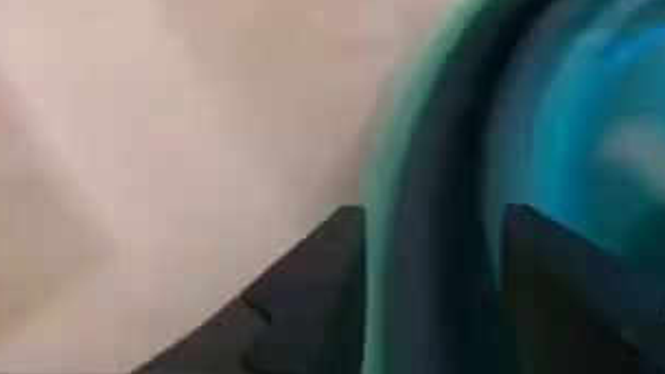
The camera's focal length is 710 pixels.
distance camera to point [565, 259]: 0.08 metres
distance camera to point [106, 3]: 0.20 metres
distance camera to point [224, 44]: 0.21 metres
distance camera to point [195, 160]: 0.20 metres
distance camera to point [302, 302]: 0.07 metres
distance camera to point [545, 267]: 0.08 metres
